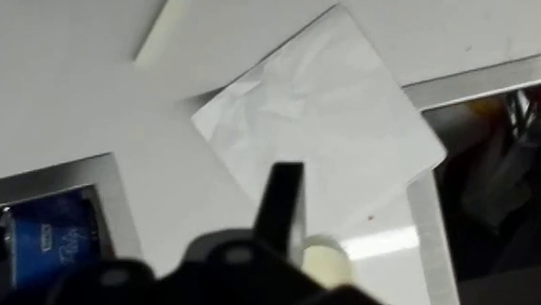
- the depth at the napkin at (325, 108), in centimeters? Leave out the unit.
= 43.6
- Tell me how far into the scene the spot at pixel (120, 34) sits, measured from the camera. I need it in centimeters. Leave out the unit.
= 44.5
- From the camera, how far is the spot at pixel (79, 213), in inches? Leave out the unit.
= 27.7
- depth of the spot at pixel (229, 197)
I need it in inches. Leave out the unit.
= 18.0
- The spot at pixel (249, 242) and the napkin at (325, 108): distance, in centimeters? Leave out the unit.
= 32.0
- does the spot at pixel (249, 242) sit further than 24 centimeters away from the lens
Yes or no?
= No.
